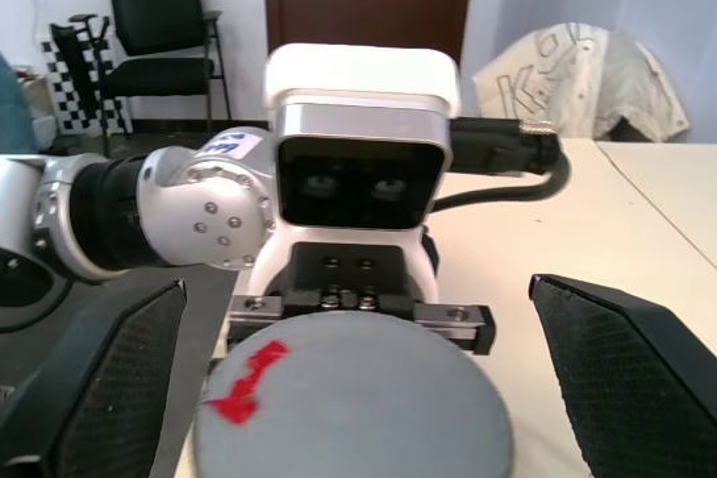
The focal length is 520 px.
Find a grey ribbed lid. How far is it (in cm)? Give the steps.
Pixel: (357, 433)
Edge pixels: (194, 441), (512, 441)
Span in the image = 512 - 194 = 318 px
Real span ≈ 4.6 cm
Depth = focal length × real span / span in the image = 520 × 4.6 / 318 = 7.5 cm
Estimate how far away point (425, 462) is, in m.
0.067
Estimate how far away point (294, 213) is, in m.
0.157
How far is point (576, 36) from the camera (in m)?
1.215
